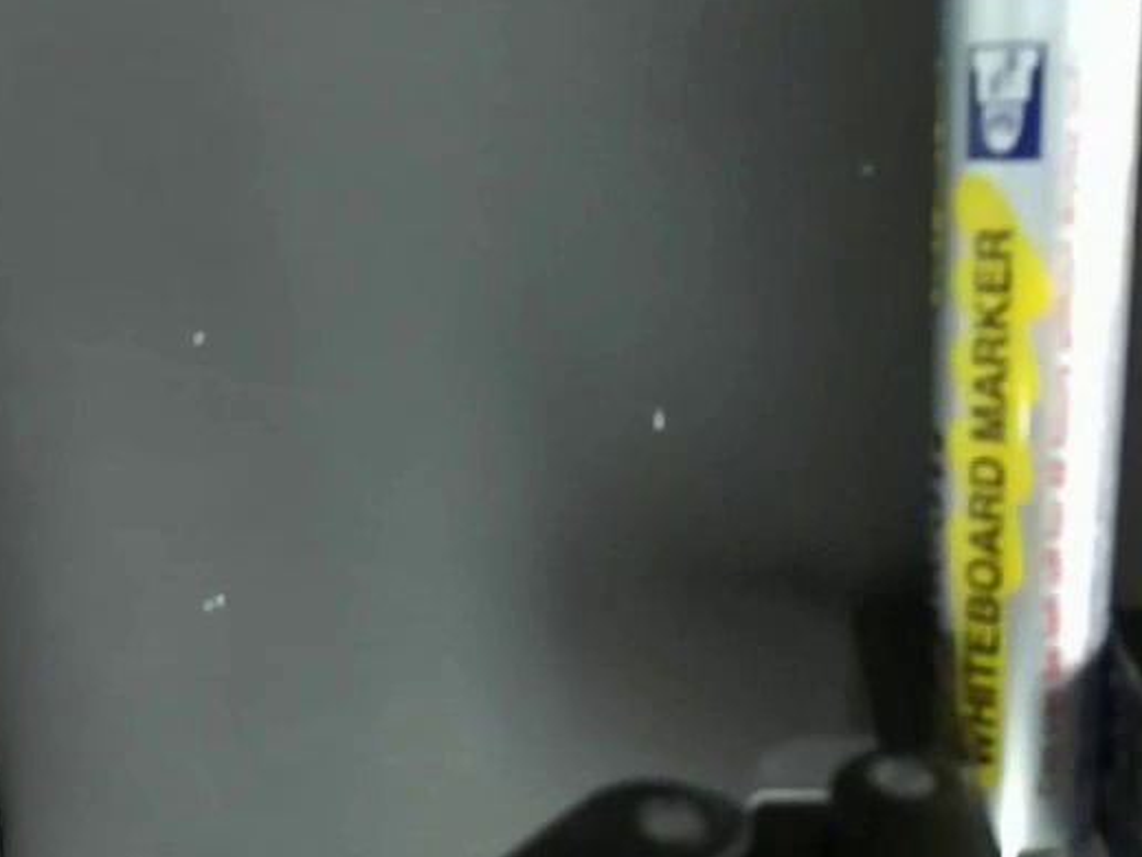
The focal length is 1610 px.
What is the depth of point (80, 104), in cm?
16.8
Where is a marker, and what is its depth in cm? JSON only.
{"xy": [1042, 372], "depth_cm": 14.8}
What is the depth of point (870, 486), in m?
0.171
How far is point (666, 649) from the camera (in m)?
0.177
